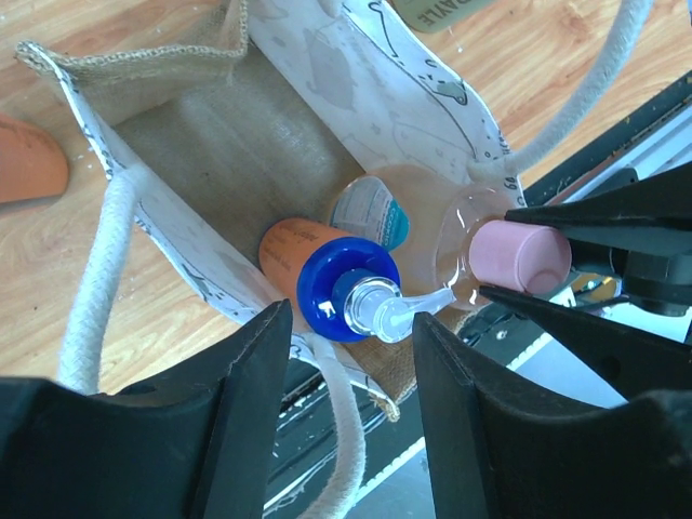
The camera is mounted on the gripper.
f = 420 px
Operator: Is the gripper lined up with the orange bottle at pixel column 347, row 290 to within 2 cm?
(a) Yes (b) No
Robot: b
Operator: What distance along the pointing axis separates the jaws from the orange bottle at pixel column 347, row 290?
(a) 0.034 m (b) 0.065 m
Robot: a
